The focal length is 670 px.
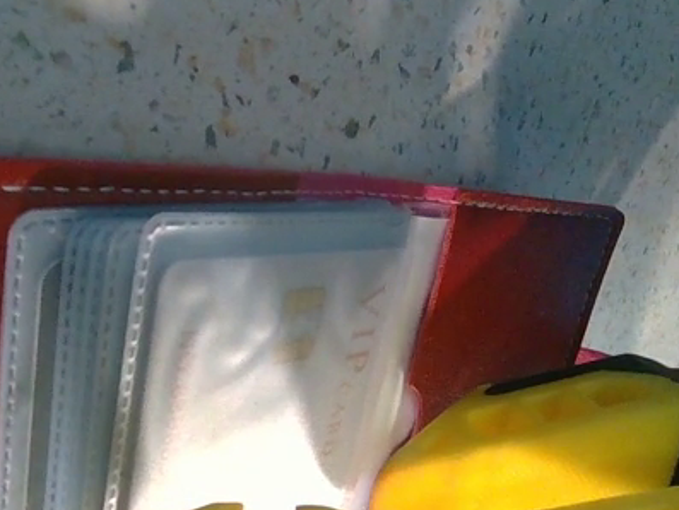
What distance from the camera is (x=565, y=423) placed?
0.131 meters

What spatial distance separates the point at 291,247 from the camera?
0.091 m

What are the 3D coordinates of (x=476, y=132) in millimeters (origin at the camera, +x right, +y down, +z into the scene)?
(29, -26, 148)

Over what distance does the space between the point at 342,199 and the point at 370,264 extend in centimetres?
1.3

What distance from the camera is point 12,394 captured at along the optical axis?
7.1 cm

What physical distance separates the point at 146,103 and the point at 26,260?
0.026 meters

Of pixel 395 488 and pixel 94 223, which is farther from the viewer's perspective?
pixel 395 488

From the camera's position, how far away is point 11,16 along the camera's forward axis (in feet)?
0.218

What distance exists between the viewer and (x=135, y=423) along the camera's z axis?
78 mm

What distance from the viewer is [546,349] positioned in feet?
0.599

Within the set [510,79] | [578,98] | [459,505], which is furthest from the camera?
[578,98]

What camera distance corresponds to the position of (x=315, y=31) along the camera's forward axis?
10.2 centimetres

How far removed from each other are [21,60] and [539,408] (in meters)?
0.115

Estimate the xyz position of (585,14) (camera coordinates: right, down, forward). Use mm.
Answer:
(59, -58, 171)

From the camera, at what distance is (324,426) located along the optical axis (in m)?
0.110

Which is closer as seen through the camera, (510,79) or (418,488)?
(418,488)

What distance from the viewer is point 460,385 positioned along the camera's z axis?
6.11 inches

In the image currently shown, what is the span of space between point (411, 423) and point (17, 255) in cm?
9.8

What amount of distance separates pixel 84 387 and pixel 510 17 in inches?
4.50

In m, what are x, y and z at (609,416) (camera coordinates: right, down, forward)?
(0.051, 0.031, 0.131)

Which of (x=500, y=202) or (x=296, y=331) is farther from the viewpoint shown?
(x=500, y=202)

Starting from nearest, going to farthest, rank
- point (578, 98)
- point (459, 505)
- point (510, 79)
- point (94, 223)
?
point (94, 223) → point (459, 505) → point (510, 79) → point (578, 98)
